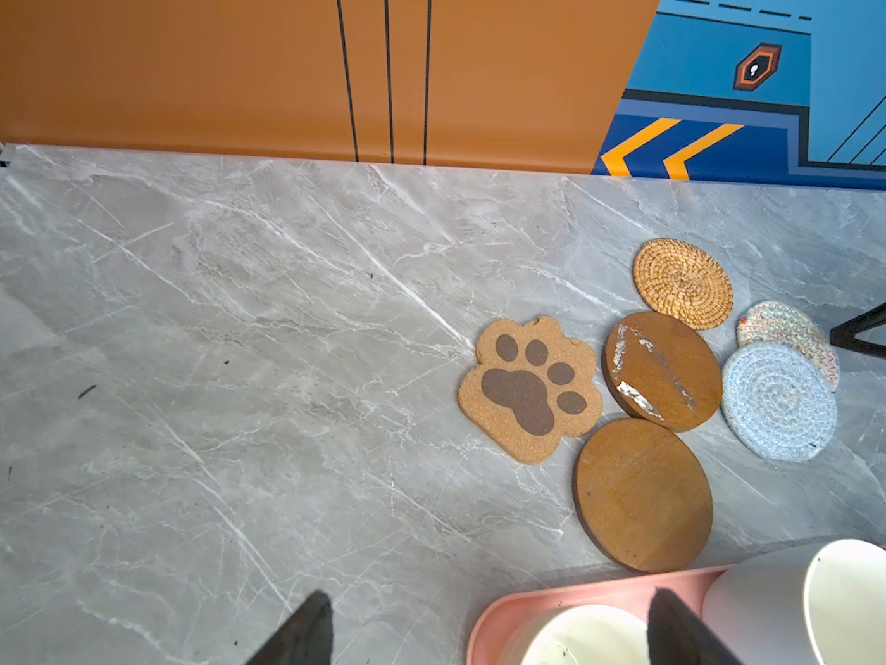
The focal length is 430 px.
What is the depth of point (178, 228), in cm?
36.9
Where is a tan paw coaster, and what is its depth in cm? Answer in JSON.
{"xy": [530, 397], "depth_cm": 34.8}
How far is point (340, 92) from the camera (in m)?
0.405
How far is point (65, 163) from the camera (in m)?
0.378
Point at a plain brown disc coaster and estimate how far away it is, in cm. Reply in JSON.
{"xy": [644, 500], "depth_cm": 32.5}
